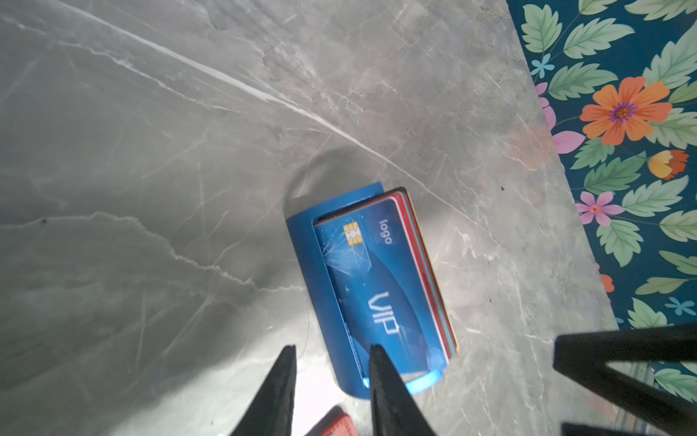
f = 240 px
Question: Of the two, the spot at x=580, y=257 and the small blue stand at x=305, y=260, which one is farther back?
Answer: spot at x=580, y=257

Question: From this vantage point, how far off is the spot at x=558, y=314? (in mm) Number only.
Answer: 302

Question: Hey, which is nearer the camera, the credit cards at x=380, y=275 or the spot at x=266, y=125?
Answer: credit cards at x=380, y=275

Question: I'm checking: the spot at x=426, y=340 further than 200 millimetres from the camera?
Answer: Nope

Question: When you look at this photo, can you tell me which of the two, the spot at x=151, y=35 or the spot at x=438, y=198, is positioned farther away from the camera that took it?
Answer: spot at x=438, y=198

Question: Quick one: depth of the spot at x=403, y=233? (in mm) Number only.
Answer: 125

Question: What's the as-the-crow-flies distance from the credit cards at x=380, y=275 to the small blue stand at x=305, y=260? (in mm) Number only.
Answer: 46

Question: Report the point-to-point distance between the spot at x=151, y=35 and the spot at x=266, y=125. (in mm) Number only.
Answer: 72

